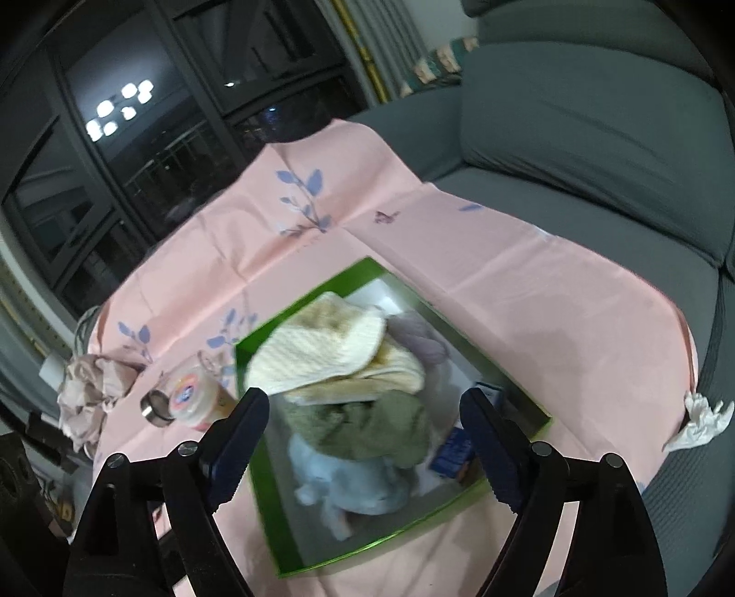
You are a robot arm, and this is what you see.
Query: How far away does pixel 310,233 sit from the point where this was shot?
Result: 613 millimetres.
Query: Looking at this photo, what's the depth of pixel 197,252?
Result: 574 millimetres.
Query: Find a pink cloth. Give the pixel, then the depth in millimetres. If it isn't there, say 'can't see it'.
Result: 528,299, 291 millimetres
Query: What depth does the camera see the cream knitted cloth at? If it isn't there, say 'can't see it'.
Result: 205 millimetres.
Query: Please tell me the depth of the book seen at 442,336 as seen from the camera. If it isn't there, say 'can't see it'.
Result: can't see it
